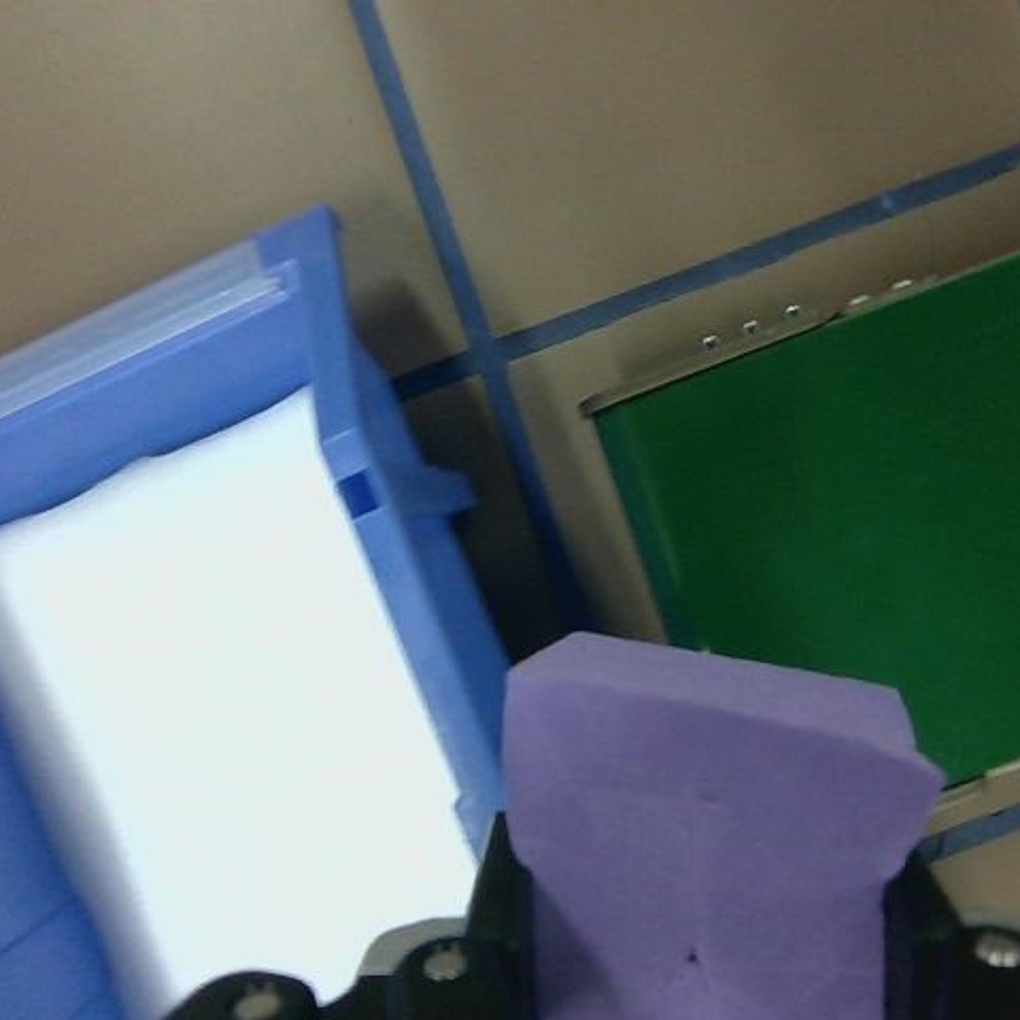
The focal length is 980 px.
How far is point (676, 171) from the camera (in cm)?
38.1
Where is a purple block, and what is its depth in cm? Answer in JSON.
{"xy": [719, 812], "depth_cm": 12.5}
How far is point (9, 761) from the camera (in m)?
0.355
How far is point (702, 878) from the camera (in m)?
0.126
